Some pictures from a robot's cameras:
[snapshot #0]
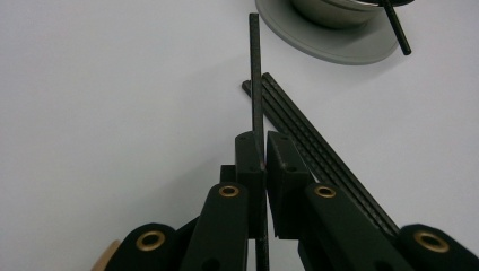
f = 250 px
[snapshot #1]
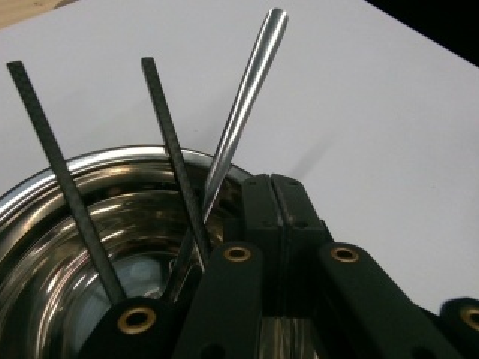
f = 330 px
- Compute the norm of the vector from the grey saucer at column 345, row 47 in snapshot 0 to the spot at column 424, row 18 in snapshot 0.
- roughly 139 millimeters
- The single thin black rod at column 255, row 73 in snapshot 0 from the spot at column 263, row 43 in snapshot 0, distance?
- roughly 113 millimeters
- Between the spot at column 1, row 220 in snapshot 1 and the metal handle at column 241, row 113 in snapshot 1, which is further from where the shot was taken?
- the metal handle at column 241, row 113 in snapshot 1
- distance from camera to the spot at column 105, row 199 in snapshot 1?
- roughly 144 millimeters
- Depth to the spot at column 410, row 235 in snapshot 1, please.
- roughly 211 millimeters
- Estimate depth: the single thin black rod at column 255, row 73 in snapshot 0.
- roughly 122 millimeters
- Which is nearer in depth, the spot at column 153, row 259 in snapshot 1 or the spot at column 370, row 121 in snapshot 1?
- the spot at column 153, row 259 in snapshot 1
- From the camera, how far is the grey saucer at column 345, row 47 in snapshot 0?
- roughly 228 millimeters
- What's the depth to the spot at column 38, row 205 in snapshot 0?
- roughly 134 millimeters
